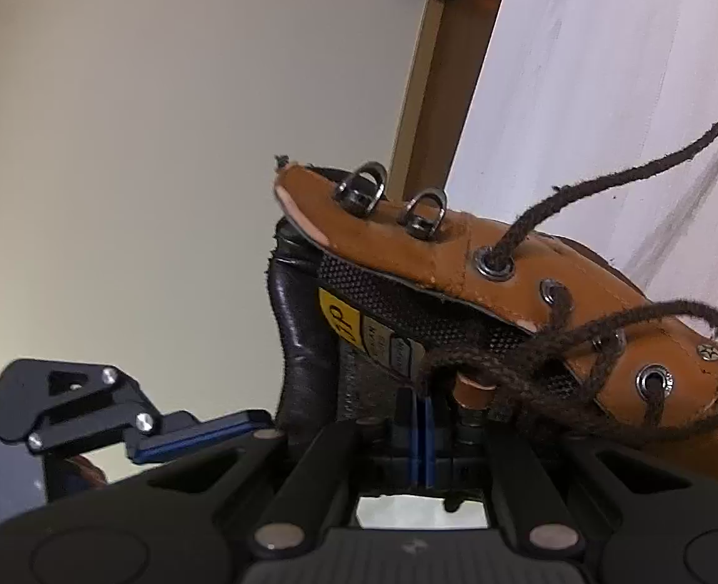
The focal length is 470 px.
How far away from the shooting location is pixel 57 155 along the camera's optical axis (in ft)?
4.455

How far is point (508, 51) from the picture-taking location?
0.329m

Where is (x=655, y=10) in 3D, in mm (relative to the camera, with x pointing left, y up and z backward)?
(-163, 164, -189)

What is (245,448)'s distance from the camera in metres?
0.082

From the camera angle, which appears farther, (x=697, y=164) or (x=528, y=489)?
(x=697, y=164)

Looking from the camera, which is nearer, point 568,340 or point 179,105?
point 568,340

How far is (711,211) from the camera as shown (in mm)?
169

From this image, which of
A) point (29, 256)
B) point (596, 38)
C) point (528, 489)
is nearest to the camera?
point (528, 489)

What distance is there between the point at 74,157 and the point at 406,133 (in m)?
1.266

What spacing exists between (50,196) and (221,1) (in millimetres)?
916

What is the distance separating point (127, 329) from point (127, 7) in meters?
1.188

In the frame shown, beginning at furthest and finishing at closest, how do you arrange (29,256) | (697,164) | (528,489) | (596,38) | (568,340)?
1. (29,256)
2. (596,38)
3. (697,164)
4. (568,340)
5. (528,489)

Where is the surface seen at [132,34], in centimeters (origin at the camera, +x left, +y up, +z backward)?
(82.8, 89.3, -132.1)

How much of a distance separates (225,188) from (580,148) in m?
1.521

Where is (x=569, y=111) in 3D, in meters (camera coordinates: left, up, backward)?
(-0.134, 0.120, -0.265)

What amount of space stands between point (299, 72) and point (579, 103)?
1.521 m

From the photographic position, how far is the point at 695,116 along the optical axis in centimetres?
17.3

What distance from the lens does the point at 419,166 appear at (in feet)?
5.566

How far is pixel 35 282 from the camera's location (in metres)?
1.446

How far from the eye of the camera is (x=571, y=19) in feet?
0.839

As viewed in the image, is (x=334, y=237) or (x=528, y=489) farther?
(x=334, y=237)

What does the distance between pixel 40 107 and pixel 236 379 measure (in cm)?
131.8

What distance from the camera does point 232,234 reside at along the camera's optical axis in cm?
167.4
